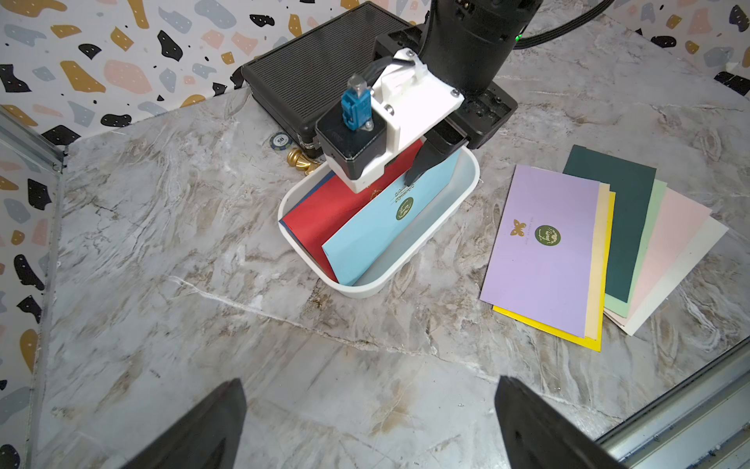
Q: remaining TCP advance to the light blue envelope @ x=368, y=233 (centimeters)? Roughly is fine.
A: Approx. 20cm.
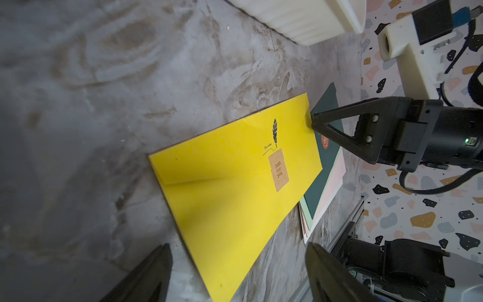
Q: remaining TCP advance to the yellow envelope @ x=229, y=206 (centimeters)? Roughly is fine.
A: Approx. 4cm.
